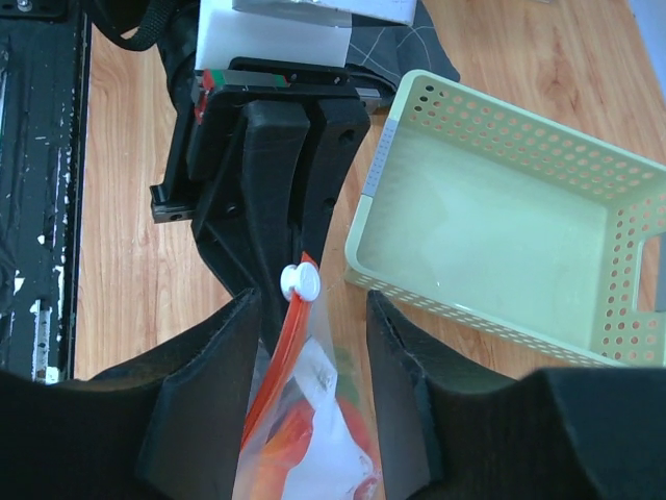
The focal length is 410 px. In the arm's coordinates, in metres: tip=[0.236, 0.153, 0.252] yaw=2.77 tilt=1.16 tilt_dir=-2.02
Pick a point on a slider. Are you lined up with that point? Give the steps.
Slider: pixel (303, 279)
Going straight down, the gripper lands at: (306, 307)
Error right in the picture ≈ -0.002 m
Error up in the picture ≈ 0.011 m
Picture right, in the arm's axes = (cos(yaw), sin(yaw)) = (cos(2.77), sin(2.77)) = (-0.932, 0.363)
Picture up, in the arm's axes = (-sin(yaw), cos(yaw)) = (-0.363, -0.932)
Move = error right · picture right + error up · picture up = -0.002 · (-0.932, 0.363) + 0.011 · (-0.363, -0.932) = (-0.002, -0.011) m
New position = tip + move = (0.236, 0.153) + (-0.002, -0.011) = (0.234, 0.142) m
Length of the move = √((-0.002)² + (-0.011)²) = 0.011 m
Lined up (within 0.02 m)? 0.011 < 0.02, so yes
